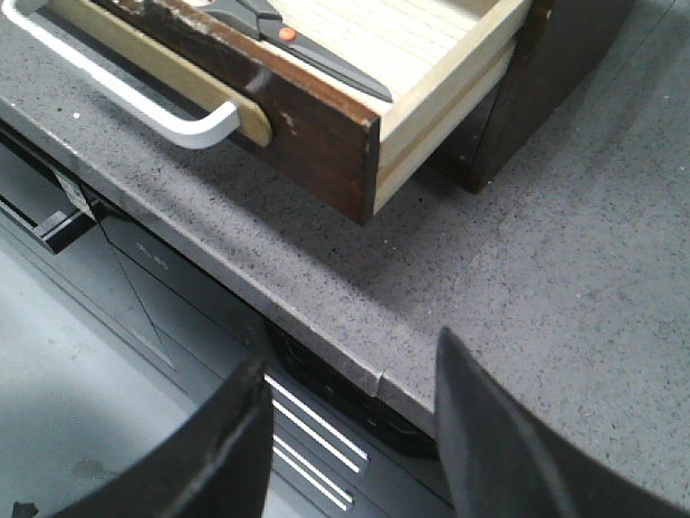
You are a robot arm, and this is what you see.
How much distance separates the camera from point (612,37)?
50.5 centimeters

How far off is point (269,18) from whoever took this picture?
34.6 centimeters

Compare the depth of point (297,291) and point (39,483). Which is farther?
Point (39,483)

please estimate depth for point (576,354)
37.1 centimeters

